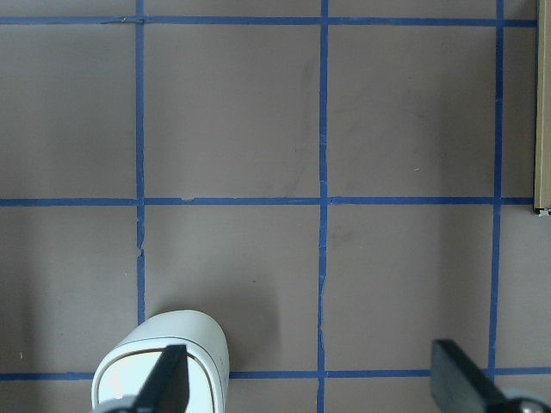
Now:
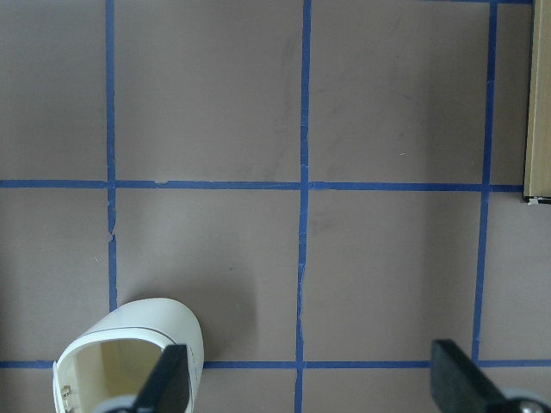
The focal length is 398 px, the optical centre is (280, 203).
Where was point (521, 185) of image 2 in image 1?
[531, 197]
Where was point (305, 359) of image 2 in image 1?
[326, 368]
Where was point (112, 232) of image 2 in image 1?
[140, 247]
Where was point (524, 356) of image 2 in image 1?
[539, 364]
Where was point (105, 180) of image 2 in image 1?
[134, 197]
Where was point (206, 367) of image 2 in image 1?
[232, 377]
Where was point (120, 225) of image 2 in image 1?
[148, 241]
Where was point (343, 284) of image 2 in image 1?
[363, 295]
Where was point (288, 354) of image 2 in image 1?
[310, 363]
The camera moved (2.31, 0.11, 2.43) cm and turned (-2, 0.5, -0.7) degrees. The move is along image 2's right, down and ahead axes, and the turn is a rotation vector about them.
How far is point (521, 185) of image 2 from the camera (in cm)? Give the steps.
Match in image 1: (531, 197)
Lens distortion: small
Without the rotation = (531, 197) rotated by (2, -0.5, 0.7) degrees = (527, 186)
Disparity in x = 527 − 521 = 6 px, too small to triangulate
Estimated depth ≈ 51.2 cm
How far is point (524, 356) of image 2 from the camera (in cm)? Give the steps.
Match in image 1: (539, 364)
Lens distortion: small
Without the rotation = (539, 364) rotated by (2, -0.5, 0.7) degrees = (529, 350)
Disparity in y = 350 − 356 = -6 px, too small to triangulate
Estimated depth ≈ 53.4 cm
